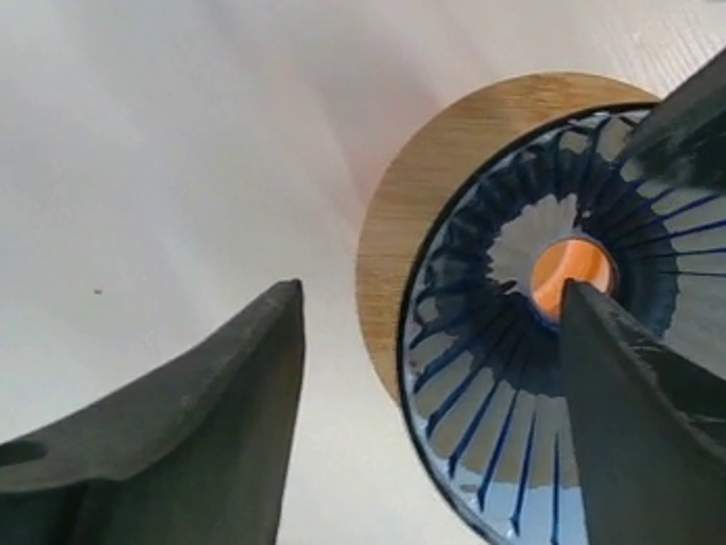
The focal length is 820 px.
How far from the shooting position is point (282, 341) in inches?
4.90

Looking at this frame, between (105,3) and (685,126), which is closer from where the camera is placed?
(685,126)

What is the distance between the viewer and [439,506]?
38.8cm

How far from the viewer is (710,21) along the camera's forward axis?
14.04 inches

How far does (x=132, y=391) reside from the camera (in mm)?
98

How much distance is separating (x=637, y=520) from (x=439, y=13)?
0.306 m

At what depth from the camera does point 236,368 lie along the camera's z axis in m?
0.103

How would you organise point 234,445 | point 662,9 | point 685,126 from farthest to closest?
1. point 662,9
2. point 685,126
3. point 234,445

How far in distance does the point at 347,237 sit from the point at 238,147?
6.3 cm

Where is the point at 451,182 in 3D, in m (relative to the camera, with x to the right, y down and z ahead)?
(0.026, -0.026, 0.231)

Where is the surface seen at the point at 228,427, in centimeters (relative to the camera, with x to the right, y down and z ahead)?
(-1.5, 1.7, 9.5)

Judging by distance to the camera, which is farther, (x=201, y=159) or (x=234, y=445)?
(x=201, y=159)

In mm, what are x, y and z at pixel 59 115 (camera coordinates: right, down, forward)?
(-133, -70, 368)

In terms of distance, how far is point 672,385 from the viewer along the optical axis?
9.3 centimetres

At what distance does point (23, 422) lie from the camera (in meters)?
0.385

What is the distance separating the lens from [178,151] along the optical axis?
0.369 meters

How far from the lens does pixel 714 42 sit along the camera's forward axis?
358mm

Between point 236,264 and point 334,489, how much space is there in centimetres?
11.3

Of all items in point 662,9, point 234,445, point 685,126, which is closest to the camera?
point 234,445

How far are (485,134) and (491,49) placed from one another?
14.7cm

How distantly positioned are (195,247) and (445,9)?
15.5cm

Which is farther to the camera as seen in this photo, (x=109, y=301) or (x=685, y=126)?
(x=109, y=301)

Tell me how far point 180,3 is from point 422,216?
0.192 m
